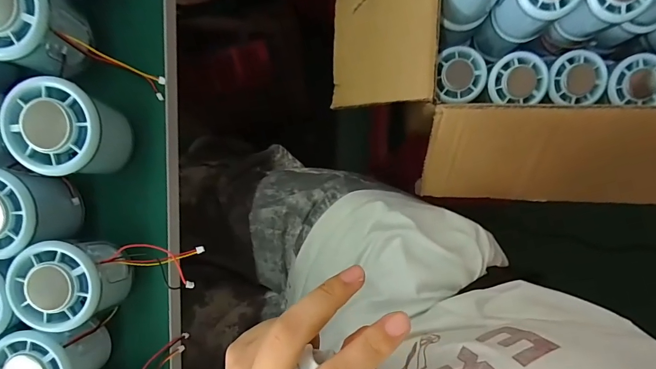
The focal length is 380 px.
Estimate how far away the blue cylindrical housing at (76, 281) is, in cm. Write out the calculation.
Edges: (5, 286), (131, 286)
Physical span ~ 8.7 cm
Apparent span = 131 - 5 = 126 px
Depth = focal length * physical span / apparent span = 380 * 8.7 / 126 = 26.2 cm
